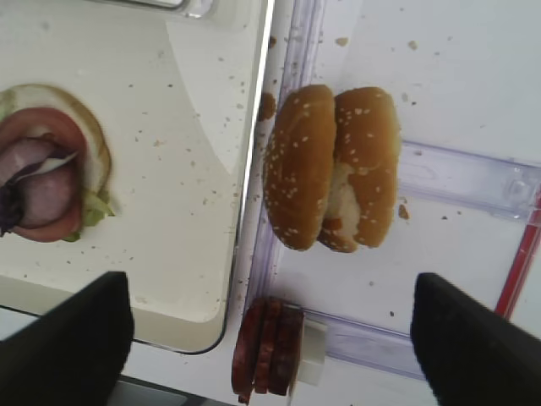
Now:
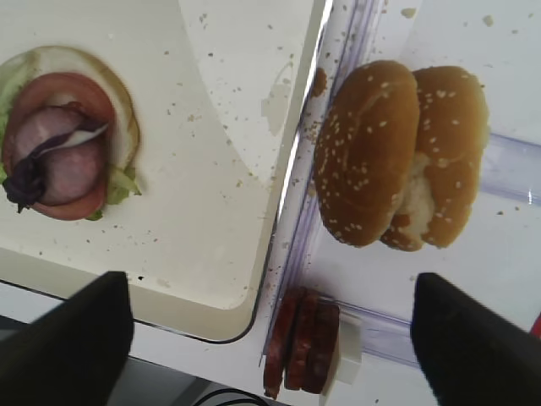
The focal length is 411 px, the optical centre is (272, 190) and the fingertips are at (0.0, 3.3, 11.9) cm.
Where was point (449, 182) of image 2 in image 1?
[370, 187]
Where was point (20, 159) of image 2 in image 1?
[0, 186]
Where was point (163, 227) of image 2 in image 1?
[137, 245]
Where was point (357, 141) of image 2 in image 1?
[287, 155]
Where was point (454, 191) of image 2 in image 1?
[375, 195]
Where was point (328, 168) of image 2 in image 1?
[268, 181]
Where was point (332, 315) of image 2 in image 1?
[295, 320]
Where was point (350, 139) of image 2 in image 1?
[282, 154]
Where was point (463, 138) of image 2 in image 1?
[378, 148]
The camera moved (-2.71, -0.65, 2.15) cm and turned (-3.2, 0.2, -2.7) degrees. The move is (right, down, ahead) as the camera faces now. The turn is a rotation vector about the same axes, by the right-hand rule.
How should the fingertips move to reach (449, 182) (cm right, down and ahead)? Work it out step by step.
Match in image 1: (370, 187)
Lens distortion: small
Corrected for the turn = (370, 187) rotated by (3.2, -0.2, 2.7) degrees = (369, 169)
Shift in x = 369 − 449 = -80 px
Pixels from centre = 369 − 272 = 97 px
Depth = (focal length × move right − pixels from centre × move ahead) ÷ shift = (411 × (-2.71) − 97 × 2.15) ÷ (-80) = (-1113.81 − 208.55) ÷ (-80) = -1322.36 ÷ (-80) = 16.5 cm
Right of the camera = (x − centre x) × depth ÷ focal length = (449 − 272) × 16.5 ÷ 411 = 7.1 cm
Down from the camera = (y − centre y) × depth ÷ focal length = (182 − 190) × 16.5 ÷ 411 = -0.3 cm
Offset = (right, down, depth) − fingertips = (7.1, -0.3, 16.5) − (0.0, 3.3, 11.9) = (7.1, -3.6, 4.6) cm
Between the fingers? no
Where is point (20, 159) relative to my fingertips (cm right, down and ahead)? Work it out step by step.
Match in image 1: (0, 186)
Lens distortion: small
Corrected for the turn = (0, 186) rotated by (3.2, -0.2, 2.7) degrees = (-2, 150)
Shift in x = -2 − 20 = -22 px
Pixels from centre = -2 − 272 = -274 px
Depth = (focal length × move right − pixels from centre × move ahead) ÷ shift = (411 × (-2.71) − (-274) × 2.15) ÷ (-22) = (-1113.81 − (-589.1)) ÷ (-22) = -524.71 ÷ (-22) = 23.9 cm
Right of the camera = (x − centre x) × depth ÷ focal length = (20 − 272) × 23.9 ÷ 411 = -14.7 cm
Down from the camera = (y − centre y) × depth ÷ focal length = (159 − 190) × 23.9 ÷ 411 = -1.8 cm
Offset = (right, down, depth) − fingertips = (-14.7, -1.8, 23.9) − (0.0, 3.3, 11.9) = (-14.7, -5.1, 12.0) cm
Between the fingers? no
